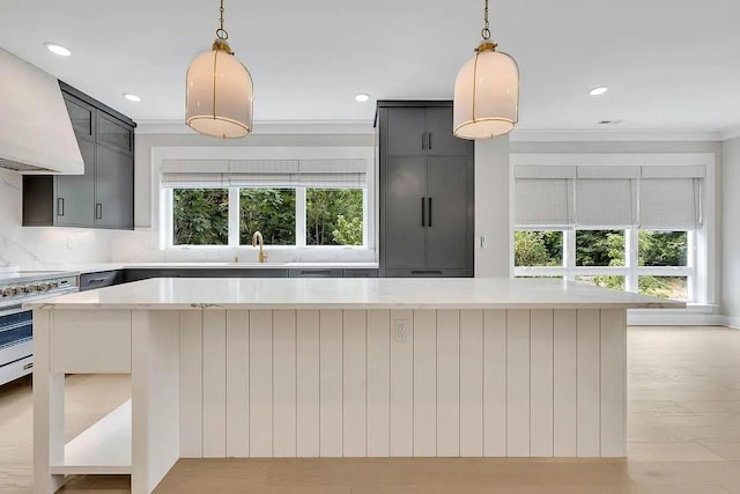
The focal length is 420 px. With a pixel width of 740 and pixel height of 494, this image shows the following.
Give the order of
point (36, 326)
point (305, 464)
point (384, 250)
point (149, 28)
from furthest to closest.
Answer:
point (384, 250), point (149, 28), point (305, 464), point (36, 326)

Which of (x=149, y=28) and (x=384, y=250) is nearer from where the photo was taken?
(x=149, y=28)

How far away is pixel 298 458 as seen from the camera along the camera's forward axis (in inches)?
80.4

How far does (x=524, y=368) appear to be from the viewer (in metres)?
2.04

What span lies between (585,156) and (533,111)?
4.12ft

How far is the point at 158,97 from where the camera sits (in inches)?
156

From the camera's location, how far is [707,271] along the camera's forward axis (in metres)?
5.23

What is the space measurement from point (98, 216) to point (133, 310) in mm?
3004

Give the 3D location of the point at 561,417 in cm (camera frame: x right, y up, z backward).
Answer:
(93, -83, -204)

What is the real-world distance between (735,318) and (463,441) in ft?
16.3

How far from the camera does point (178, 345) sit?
202 centimetres

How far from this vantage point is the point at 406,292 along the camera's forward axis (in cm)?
194

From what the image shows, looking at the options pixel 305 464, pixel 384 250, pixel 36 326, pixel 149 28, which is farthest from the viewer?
pixel 384 250

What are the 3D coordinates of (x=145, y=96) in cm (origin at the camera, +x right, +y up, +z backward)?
(-211, 141, -392)

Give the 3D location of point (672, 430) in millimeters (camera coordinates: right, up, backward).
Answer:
(1743, -1060, -2410)

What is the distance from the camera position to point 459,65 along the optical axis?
3270mm

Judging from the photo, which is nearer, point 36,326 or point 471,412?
point 36,326

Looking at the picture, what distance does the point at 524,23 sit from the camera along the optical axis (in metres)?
2.66

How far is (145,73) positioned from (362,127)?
2.24 metres

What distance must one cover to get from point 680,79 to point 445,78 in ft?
6.59

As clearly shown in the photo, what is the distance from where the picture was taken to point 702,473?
1.96 meters

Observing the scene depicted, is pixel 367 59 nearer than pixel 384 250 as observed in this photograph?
Yes

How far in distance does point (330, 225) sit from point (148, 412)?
3436 millimetres
